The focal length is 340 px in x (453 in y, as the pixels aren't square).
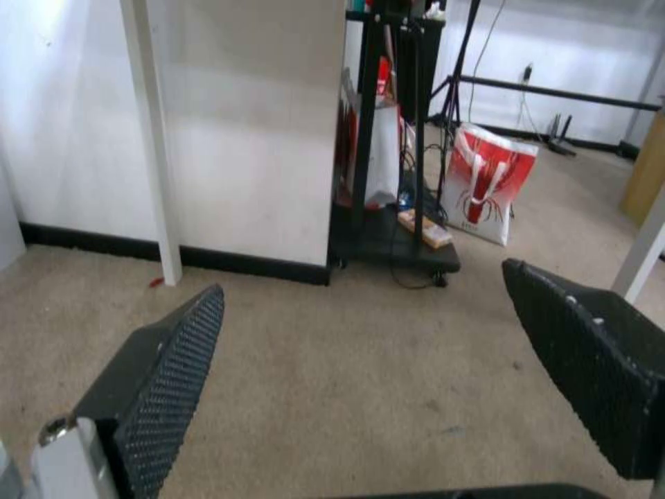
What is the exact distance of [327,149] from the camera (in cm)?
86.5

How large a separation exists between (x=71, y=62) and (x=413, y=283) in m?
1.02

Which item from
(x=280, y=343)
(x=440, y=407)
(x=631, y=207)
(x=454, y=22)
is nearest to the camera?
(x=440, y=407)

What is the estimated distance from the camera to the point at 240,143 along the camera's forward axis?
86.6cm

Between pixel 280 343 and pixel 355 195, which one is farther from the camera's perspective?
pixel 355 195

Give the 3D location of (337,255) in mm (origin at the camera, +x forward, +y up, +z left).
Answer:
(1043, 4, -16)

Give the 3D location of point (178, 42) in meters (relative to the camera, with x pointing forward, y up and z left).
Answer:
(0.782, 0.377, 0.360)

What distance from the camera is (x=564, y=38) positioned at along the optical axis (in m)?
2.56

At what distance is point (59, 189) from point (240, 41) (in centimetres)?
61.4

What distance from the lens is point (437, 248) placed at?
3.577ft

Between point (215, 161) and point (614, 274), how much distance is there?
1.48 m

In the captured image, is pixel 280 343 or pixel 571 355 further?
pixel 280 343

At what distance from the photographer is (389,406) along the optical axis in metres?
0.73

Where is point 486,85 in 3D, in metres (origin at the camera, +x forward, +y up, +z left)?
(2.702, 1.039, -1.241)

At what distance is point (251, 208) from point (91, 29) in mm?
479

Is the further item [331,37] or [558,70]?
[558,70]

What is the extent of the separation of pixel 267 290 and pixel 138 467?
907mm

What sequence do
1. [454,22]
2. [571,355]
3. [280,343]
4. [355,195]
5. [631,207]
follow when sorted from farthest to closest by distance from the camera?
1. [454,22]
2. [631,207]
3. [355,195]
4. [280,343]
5. [571,355]

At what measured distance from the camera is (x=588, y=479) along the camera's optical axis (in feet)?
2.12

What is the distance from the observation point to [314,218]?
0.94 meters

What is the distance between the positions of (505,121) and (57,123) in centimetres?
296.3

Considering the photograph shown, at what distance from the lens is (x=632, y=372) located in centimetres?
6.8

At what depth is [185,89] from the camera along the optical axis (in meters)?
0.82
